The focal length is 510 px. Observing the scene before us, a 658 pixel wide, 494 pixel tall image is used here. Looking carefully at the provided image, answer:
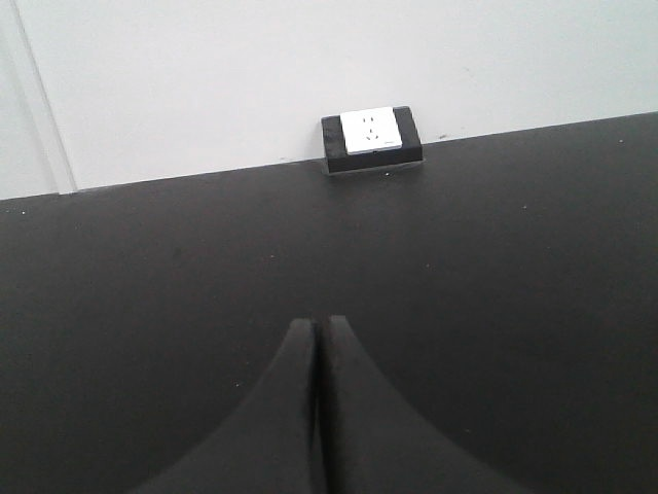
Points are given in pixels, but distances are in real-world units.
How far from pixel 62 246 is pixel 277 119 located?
376 mm

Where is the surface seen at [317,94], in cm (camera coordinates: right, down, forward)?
(-0.1, -20.6, 81.7)

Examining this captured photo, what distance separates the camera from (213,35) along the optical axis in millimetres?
769

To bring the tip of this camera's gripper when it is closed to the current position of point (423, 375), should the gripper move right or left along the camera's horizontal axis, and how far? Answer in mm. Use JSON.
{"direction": "right", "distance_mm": 71}

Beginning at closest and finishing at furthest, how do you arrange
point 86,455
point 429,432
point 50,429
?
point 429,432, point 86,455, point 50,429

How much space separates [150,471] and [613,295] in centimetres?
36.0

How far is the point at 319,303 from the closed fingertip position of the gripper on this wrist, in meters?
0.328

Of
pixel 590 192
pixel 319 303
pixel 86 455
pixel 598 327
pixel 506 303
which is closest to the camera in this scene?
pixel 86 455

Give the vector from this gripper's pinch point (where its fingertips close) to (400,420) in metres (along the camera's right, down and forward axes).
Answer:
(0.012, -0.001, -0.045)

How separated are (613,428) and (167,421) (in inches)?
10.70

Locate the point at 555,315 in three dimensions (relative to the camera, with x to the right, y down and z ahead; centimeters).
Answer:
(18.2, 7.2, 39.0)

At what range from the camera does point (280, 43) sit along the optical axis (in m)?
0.781

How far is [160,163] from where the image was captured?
84.4 centimetres

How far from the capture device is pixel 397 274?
47.5 cm

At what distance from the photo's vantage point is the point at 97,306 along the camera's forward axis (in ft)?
1.590

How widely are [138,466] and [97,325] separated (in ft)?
0.595

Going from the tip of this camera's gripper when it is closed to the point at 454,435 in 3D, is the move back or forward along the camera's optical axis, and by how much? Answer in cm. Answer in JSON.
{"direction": "forward", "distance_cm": 17.6}

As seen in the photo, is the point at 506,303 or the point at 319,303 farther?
the point at 319,303

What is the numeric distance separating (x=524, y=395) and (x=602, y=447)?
0.051 meters

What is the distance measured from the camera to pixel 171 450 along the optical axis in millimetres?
313

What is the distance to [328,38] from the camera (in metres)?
0.783

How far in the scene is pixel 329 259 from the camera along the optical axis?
1.699 feet

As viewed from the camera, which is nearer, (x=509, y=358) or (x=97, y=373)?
(x=509, y=358)

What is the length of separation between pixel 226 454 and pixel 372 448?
19 mm

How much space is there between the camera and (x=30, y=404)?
367 mm

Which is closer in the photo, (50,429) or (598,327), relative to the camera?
(50,429)

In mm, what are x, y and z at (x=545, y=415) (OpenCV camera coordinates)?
(135, 115, 303)
